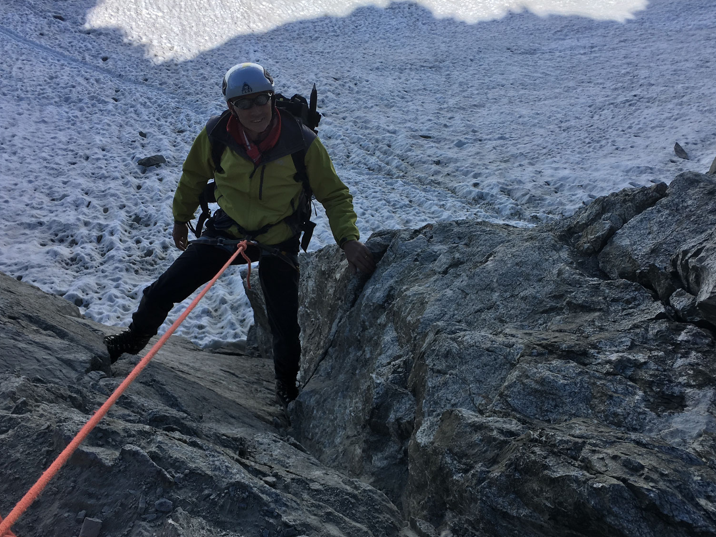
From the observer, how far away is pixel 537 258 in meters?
4.24

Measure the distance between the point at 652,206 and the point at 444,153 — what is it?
7.46 meters

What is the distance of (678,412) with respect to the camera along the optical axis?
272 cm

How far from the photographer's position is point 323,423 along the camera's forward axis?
14.7 feet

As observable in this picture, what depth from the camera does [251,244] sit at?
4.65m

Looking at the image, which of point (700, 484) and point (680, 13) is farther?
point (680, 13)

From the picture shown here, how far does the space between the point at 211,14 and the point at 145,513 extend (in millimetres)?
17664

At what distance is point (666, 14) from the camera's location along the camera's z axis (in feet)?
55.7

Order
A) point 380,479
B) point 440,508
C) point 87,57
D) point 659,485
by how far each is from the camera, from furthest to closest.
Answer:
point 87,57 > point 380,479 > point 440,508 > point 659,485

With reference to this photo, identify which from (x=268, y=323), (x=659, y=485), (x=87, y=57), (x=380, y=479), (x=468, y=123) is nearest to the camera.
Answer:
(x=659, y=485)

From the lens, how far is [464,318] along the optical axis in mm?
3989

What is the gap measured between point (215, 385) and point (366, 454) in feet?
6.52

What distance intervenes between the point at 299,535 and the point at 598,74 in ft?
46.8

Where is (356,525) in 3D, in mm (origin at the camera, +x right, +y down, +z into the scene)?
(-6, 1231, 2854)

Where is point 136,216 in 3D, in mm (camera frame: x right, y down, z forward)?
(-3447, -791, 9722)

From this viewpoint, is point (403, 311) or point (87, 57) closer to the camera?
point (403, 311)

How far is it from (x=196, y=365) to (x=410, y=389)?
275 cm

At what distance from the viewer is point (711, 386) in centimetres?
278

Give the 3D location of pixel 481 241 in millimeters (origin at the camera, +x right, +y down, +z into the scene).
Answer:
(978, -214, 4794)

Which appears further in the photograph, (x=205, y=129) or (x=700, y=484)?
(x=205, y=129)

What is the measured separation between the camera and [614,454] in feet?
8.17

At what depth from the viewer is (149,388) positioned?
4331mm

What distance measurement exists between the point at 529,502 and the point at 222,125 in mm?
3324
